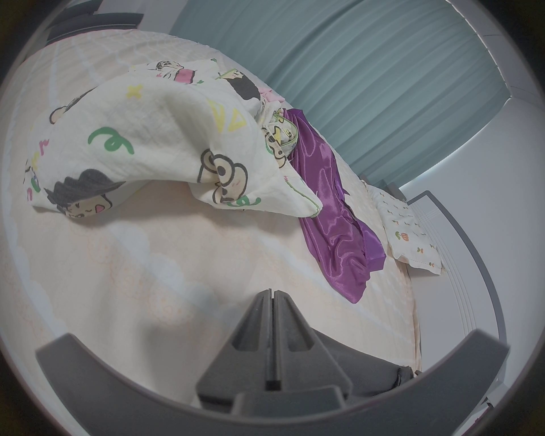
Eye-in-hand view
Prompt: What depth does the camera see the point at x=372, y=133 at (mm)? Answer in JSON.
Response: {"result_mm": 1037}

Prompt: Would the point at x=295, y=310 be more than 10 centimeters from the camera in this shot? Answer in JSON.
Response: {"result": false}

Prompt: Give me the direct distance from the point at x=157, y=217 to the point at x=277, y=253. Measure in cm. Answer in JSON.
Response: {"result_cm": 11.0}

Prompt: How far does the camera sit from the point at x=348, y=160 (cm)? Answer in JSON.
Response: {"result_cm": 127.4}

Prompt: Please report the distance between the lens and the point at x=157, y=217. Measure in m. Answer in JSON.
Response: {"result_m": 0.090}

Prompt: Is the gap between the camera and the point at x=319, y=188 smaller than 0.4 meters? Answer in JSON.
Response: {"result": true}

